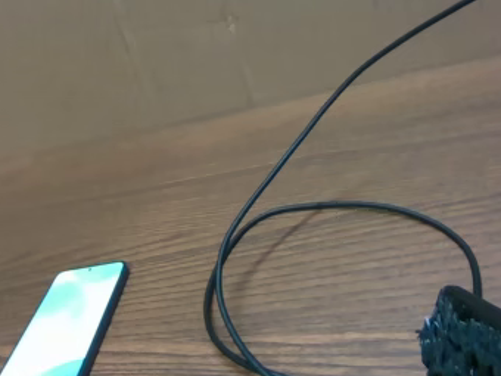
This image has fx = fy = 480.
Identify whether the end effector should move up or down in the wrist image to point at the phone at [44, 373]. down
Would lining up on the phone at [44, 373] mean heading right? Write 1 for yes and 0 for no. 0
